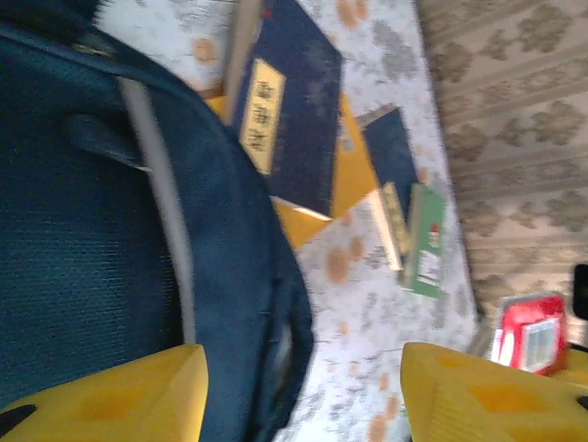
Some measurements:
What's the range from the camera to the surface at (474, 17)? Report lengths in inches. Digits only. 24.0
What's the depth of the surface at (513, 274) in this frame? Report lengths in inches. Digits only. 26.6
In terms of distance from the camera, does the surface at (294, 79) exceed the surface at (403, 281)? No.
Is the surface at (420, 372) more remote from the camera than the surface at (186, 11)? No.
